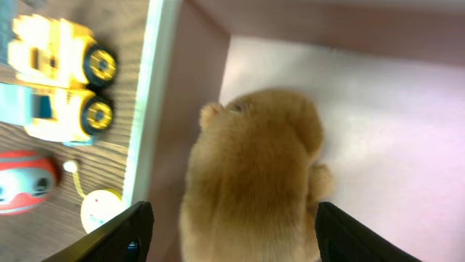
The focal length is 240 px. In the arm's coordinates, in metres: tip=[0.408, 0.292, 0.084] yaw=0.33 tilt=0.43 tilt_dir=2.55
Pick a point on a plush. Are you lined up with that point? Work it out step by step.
Plush: at (253, 175)
Going straight down, the gripper lands at: (233, 211)
Error right in the picture ~ 0.007 m
Error up in the picture ~ 0.015 m
Picture right, in the arm's axes = (cos(yaw), sin(yaw)) = (cos(0.33), sin(0.33)) = (0.946, 0.324)
Picture up, in the arm's axes = (-sin(yaw), cos(yaw)) = (-0.324, 0.946)
Move = error right * picture right + error up * picture up = 0.007 * (0.946, 0.324) + 0.015 * (-0.324, 0.946) = (0.002, 0.016) m
New position = tip + move = (0.408, 0.292) + (0.002, 0.016) = (0.410, 0.308) m
Length of the move = sqrt(0.002**2 + 0.016**2) = 0.016 m
Lined up (within 0.02 m)? 0.016 < 0.02, so yes
